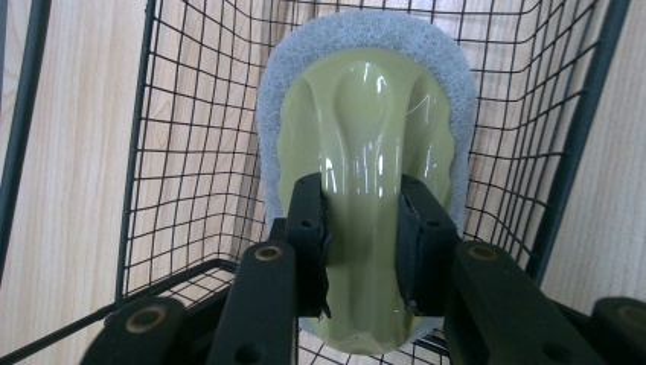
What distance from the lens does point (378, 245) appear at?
0.294 feet

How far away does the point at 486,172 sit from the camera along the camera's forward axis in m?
0.161

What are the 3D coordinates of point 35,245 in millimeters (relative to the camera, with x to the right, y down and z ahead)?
(-248, 55, 284)

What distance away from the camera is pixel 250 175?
206mm

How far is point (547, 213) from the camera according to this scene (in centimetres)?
8.2

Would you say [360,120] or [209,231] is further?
[209,231]

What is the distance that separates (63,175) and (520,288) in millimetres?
321

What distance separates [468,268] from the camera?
66 mm

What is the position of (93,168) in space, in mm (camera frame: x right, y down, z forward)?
(-176, -11, 253)

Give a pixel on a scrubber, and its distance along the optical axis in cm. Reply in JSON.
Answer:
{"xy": [364, 152], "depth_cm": 9.0}

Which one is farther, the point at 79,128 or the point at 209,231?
the point at 79,128

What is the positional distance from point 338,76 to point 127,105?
0.204m

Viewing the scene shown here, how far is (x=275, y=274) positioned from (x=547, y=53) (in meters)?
0.158

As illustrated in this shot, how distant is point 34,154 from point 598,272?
15.55 inches

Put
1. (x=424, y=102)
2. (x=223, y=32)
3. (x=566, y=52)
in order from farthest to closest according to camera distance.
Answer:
(x=223, y=32) > (x=566, y=52) > (x=424, y=102)

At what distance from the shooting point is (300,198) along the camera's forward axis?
0.287ft

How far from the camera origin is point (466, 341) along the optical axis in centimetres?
6.5

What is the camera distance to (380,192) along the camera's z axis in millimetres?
89
